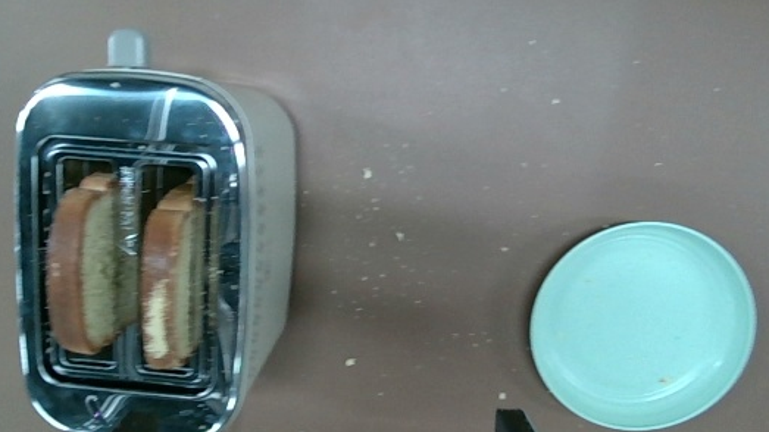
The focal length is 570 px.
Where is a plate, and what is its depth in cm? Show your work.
Pixel: (643, 318)
Edges: (531, 326), (755, 326)
Size in the image = 755 − 531 = 224 px
True size ≈ 20.2 cm
Depth = focal length × true size / size in the image = 570 × 20.2 / 224 = 51.4 cm
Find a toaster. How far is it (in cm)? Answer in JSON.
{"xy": [156, 130], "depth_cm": 34.8}
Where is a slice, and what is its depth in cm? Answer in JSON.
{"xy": [81, 247], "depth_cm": 31.9}
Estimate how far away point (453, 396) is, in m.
0.559
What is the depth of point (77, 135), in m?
0.352
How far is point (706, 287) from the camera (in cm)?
52.1
